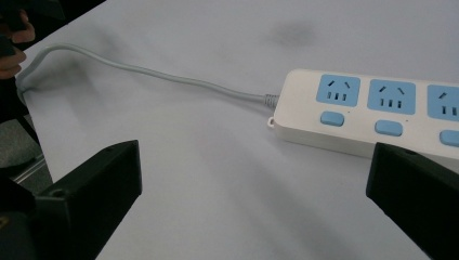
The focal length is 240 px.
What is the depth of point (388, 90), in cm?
20.1
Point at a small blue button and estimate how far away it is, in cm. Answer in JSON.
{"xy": [387, 127], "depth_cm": 18.4}
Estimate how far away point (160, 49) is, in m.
0.36
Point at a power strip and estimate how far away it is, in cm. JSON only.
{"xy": [343, 111], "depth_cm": 20.1}
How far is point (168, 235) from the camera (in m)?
0.21
